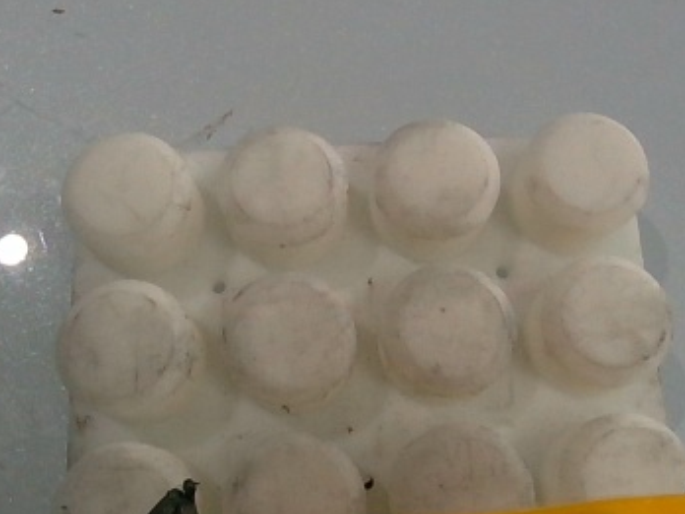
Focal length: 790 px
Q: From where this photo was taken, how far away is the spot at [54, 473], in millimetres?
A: roughly 172 millimetres
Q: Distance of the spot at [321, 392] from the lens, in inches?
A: roughly 5.9 inches
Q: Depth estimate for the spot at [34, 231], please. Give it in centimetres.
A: roughly 18.9 centimetres
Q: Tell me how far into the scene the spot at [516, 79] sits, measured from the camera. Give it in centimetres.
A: roughly 20.1 centimetres
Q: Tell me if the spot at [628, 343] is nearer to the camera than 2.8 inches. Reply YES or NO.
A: NO
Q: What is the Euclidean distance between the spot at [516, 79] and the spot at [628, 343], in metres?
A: roughly 0.080 metres
